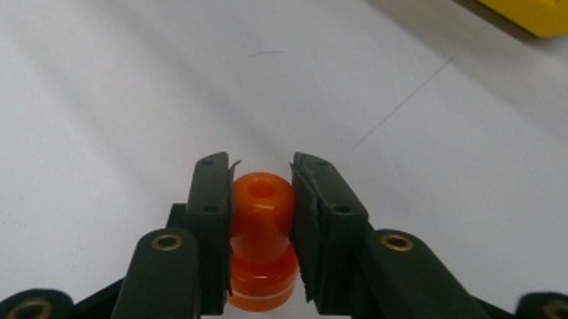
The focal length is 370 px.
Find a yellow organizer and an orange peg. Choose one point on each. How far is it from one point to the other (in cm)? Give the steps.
Yellow organizer: at (544, 4), depth ≈ 16.2 cm
Orange peg: at (263, 256), depth ≈ 9.7 cm
Gap in the image plane ≈ 16.2 cm
Depth gap = 16.2 - 9.7 = 6.5 cm
Total distance = √(gap in the image plane² + depth gap²) = √(16.2² + 6.5²) = 17.5 cm
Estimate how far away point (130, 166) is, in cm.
15.8
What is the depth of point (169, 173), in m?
0.157
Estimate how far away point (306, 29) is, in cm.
18.9
